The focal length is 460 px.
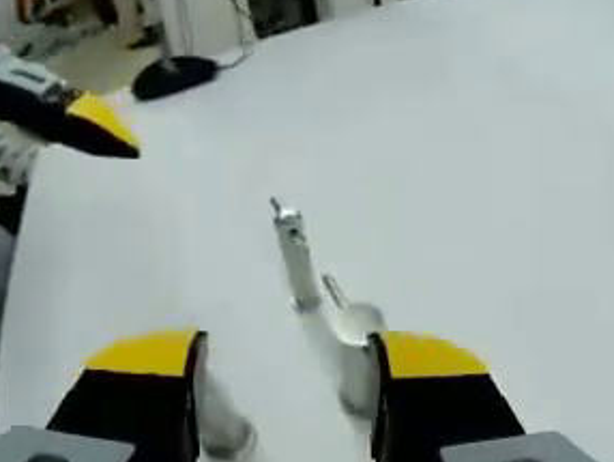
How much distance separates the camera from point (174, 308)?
0.858ft

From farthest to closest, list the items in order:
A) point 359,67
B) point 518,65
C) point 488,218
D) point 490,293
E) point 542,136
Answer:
point 359,67 → point 518,65 → point 542,136 → point 488,218 → point 490,293

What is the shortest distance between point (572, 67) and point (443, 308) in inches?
12.98

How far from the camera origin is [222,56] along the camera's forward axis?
0.574 m

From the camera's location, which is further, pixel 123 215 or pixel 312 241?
pixel 123 215

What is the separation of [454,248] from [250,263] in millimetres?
124

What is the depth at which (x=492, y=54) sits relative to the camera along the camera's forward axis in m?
0.444

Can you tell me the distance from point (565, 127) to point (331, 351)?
0.261 m

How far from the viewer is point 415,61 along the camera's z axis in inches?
18.30

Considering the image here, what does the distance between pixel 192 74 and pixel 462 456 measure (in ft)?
1.698

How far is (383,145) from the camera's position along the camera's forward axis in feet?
1.165

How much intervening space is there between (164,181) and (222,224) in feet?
0.285

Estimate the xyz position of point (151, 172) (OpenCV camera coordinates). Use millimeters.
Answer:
(-136, -48, 381)

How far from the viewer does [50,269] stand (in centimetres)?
30.1

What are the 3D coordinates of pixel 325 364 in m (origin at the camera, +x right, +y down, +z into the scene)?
(0.010, 0.067, 0.221)

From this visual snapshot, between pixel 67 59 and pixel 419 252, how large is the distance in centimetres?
421.0

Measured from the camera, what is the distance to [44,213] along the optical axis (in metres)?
0.357

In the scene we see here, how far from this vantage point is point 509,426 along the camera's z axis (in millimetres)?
74

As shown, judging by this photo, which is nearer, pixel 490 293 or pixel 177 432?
pixel 177 432

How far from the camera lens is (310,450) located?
0.188 meters

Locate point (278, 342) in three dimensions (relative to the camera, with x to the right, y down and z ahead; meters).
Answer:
(-0.014, 0.059, 0.235)

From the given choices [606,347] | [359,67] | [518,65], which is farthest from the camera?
[359,67]

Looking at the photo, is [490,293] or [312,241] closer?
[490,293]
